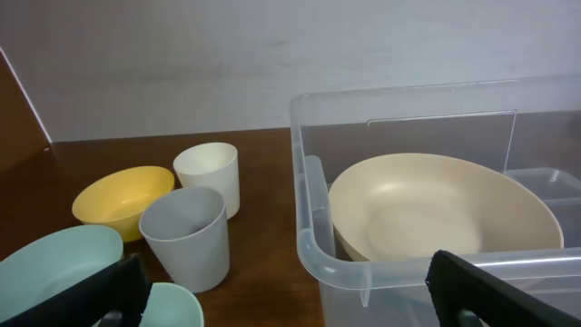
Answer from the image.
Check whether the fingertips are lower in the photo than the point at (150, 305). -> no
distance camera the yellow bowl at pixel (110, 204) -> 39.8 centimeters
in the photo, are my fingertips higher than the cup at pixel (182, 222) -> no
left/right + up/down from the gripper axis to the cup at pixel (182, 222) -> 11.0 centimeters left; 11.2 centimeters down
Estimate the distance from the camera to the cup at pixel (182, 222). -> 29.9 centimeters
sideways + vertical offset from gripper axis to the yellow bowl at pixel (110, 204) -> 24.7 centimeters left; 15.2 centimeters down
